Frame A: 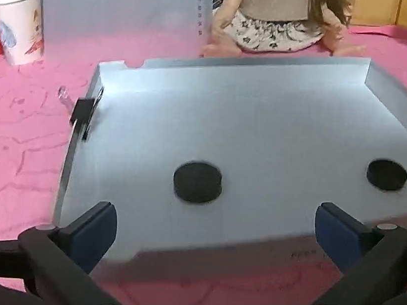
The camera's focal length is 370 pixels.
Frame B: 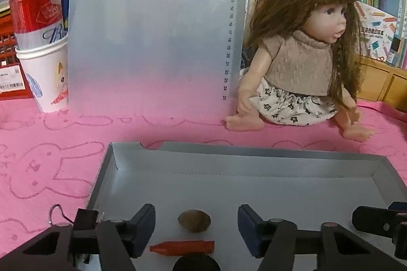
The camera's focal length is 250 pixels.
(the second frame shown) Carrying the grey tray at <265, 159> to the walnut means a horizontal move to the left in the frame.
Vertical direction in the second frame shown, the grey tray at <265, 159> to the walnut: down.
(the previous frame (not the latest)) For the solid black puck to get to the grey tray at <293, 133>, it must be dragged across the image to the right.
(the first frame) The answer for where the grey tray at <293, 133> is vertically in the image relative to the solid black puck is up.
